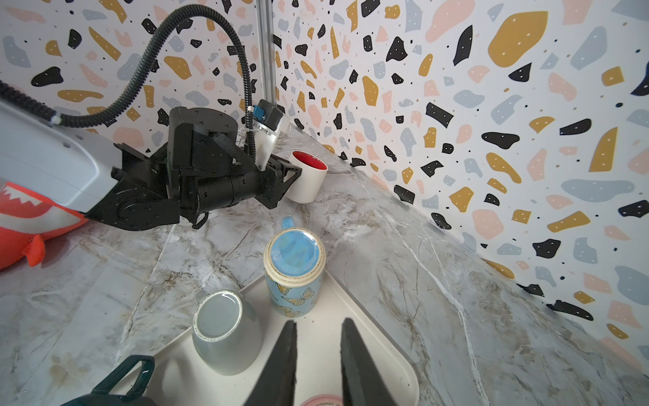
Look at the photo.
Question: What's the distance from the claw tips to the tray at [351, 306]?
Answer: About 304 mm.

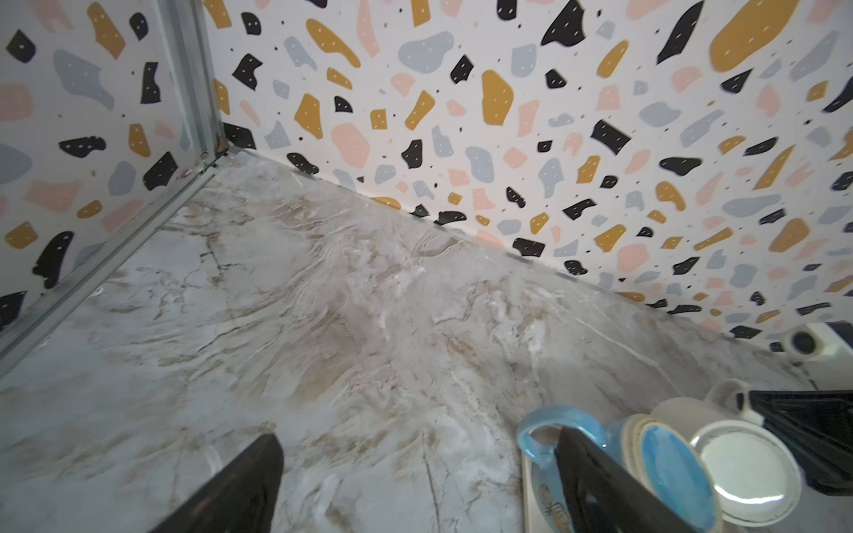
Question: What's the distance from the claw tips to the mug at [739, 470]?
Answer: About 329 mm.

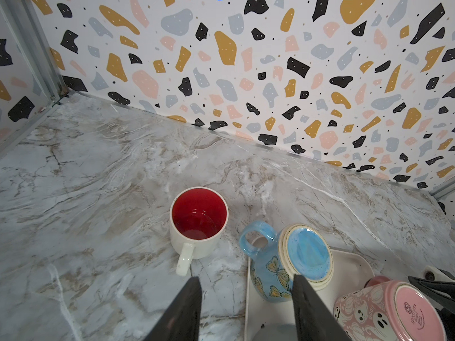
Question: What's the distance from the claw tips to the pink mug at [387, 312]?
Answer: About 219 mm.

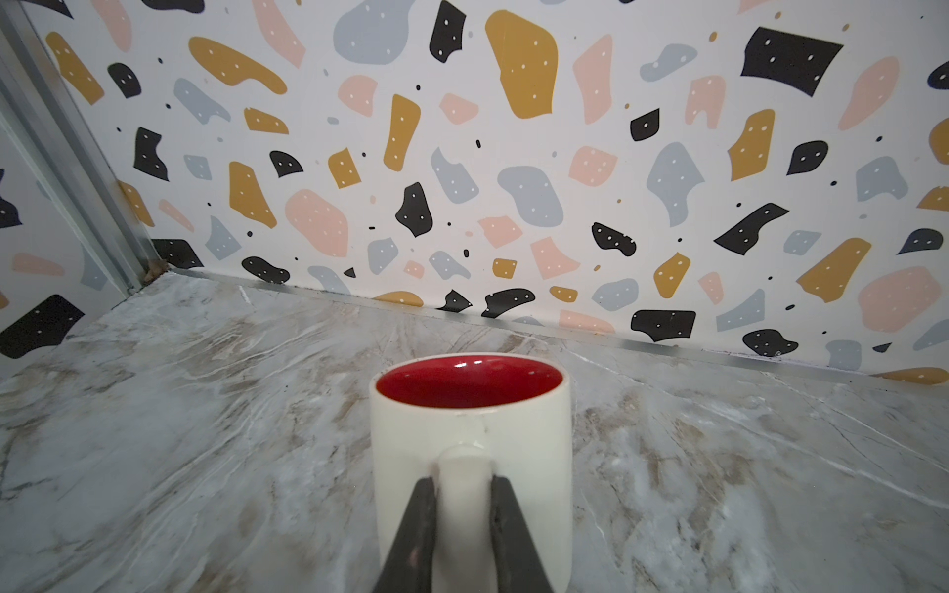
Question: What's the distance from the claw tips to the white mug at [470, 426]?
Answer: About 20 mm.

